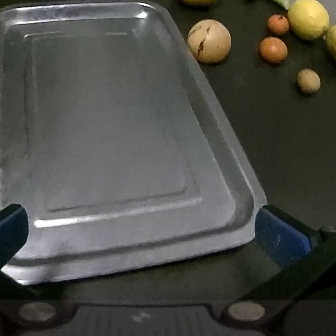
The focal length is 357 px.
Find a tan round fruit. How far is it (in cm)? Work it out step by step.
Pixel: (209, 40)
Endpoints: (200, 20), (220, 62)
Size in the image = √((220 − 200)² + (62 − 20)²) = 47 px
True size ≈ 4.8 cm
Depth = focal length × true size ÷ size in the image = 357 × 4.8 ÷ 47 = 36.5 cm
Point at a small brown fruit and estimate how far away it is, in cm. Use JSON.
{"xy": [308, 80], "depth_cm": 34.6}
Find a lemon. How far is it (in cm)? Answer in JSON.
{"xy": [308, 17], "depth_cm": 40.9}
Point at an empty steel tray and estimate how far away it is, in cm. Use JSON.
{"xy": [109, 221], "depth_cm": 23.0}
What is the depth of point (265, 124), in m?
0.318
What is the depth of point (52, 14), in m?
0.381
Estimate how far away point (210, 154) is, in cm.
28.2
